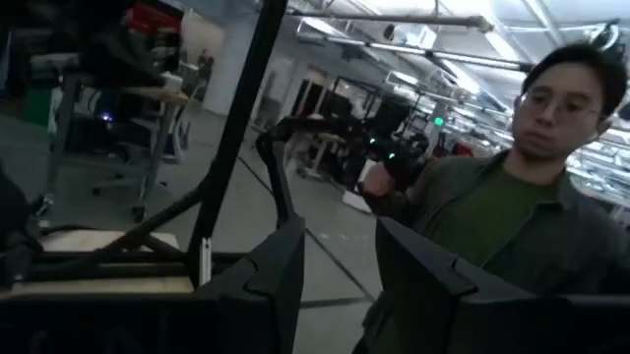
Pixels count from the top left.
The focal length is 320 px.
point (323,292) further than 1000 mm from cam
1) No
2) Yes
2) Yes
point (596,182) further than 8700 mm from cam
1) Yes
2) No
2) No
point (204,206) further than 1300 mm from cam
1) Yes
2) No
2) No
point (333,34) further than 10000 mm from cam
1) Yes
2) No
2) No
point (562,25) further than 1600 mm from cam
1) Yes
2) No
1) Yes
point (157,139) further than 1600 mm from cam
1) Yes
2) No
1) Yes
